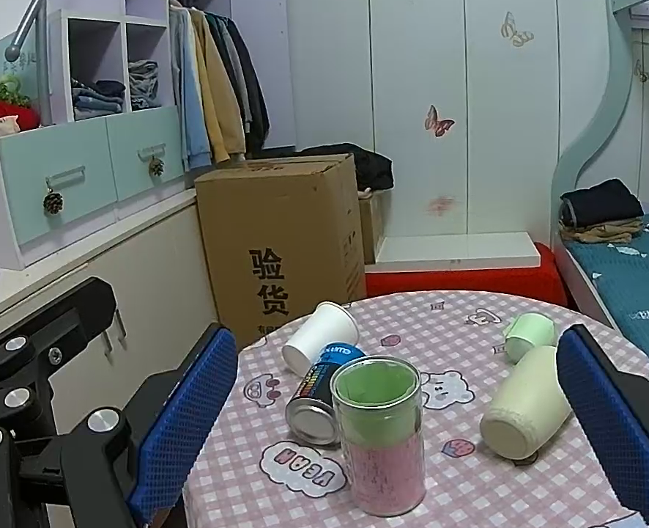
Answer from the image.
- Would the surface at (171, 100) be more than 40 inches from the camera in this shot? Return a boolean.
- True
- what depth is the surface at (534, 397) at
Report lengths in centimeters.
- 37.0 centimeters
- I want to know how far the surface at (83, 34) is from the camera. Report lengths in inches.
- 43.0 inches
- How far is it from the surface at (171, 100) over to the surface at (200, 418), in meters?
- 1.518 meters
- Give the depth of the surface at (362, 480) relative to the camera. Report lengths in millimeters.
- 340 millimeters
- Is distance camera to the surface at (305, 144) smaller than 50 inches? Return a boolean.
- False
